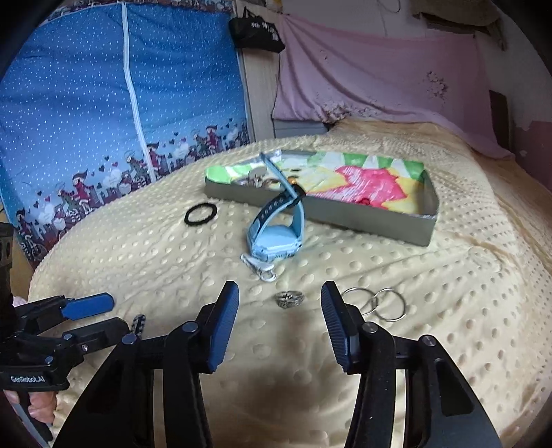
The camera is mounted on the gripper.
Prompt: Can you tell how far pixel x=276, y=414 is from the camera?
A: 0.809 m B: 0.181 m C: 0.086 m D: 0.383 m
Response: C

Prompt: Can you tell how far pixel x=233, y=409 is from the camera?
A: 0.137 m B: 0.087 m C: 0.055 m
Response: B

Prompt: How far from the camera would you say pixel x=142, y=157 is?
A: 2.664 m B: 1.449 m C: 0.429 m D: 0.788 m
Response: D

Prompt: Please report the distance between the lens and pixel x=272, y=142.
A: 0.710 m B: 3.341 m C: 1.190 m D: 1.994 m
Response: A

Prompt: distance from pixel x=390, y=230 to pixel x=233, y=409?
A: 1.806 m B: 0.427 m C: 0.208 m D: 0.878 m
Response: C

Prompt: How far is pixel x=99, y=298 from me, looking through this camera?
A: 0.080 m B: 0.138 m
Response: B

